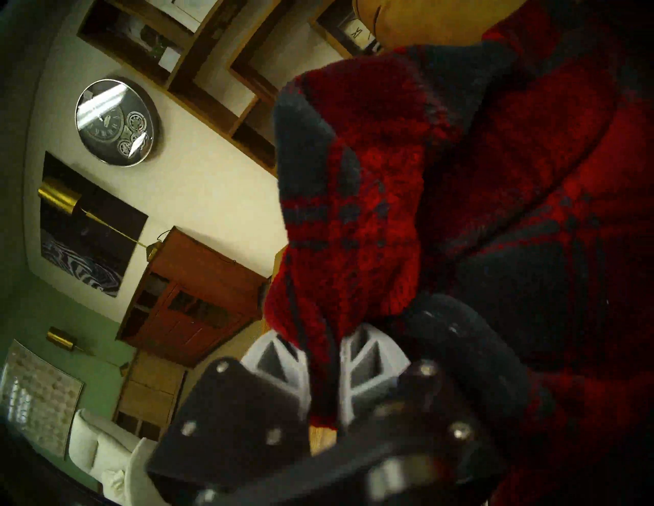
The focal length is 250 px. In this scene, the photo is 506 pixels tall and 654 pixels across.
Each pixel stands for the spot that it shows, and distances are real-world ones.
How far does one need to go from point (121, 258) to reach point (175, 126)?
1538 millimetres

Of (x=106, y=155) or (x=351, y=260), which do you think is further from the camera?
(x=106, y=155)

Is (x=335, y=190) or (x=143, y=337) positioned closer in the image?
(x=335, y=190)

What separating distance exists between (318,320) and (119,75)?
6.177 feet

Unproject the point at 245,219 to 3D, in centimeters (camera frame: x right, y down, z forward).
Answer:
(-59.9, -24.2, 185.9)

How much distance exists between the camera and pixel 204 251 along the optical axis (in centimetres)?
196.2

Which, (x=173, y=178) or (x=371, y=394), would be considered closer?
(x=371, y=394)

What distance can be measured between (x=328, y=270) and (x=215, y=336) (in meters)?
2.520

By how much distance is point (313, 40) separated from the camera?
1111mm

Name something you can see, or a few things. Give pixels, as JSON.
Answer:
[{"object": "blanket", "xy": [459, 175]}]

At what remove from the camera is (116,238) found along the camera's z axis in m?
1.981

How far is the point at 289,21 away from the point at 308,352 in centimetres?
149.9

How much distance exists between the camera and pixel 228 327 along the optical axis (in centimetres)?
216.4

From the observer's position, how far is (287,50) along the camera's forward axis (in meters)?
1.137

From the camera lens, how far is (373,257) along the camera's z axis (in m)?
0.099

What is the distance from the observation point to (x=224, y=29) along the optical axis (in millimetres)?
1032

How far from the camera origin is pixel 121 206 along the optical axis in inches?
68.57

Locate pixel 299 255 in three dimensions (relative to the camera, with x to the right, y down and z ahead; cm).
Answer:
(-1.0, 0.1, 9.6)
